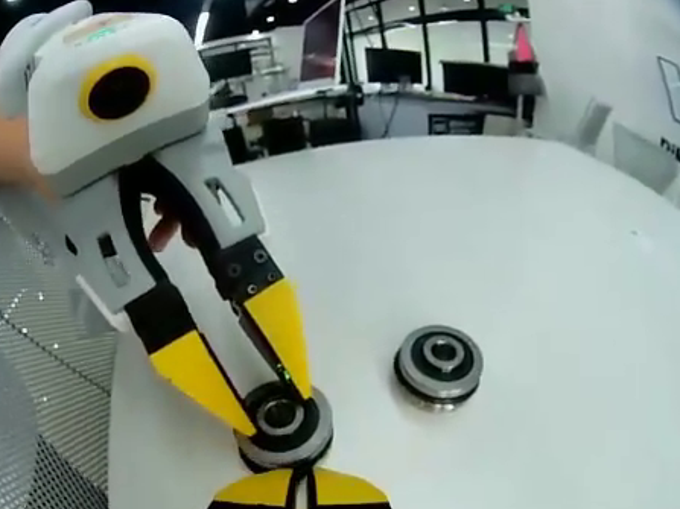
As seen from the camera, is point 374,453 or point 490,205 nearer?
point 374,453

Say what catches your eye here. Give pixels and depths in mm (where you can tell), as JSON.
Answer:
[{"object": "ring", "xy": [324, 436]}, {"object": "wheel", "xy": [286, 423], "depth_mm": 113}]

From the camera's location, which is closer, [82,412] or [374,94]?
[82,412]

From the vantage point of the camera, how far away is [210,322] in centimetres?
19.5

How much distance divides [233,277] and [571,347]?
20.3 cm

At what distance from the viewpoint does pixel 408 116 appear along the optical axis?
1.983 m

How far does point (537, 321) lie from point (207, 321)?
0.729 feet

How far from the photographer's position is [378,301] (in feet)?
0.677

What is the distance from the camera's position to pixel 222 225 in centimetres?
12.0

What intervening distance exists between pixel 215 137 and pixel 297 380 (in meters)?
0.105

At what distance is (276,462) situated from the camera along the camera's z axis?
102mm

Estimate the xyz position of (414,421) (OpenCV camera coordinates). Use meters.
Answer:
(0.037, 0.075, 0.132)

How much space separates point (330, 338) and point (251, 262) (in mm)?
80

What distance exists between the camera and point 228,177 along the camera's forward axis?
12.3cm

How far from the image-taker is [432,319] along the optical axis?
190mm

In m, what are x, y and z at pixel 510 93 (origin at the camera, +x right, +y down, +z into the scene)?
(1.243, -1.203, 1.880)

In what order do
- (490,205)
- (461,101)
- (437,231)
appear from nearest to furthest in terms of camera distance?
(437,231) < (490,205) < (461,101)

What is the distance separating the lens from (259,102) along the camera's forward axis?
64.4cm
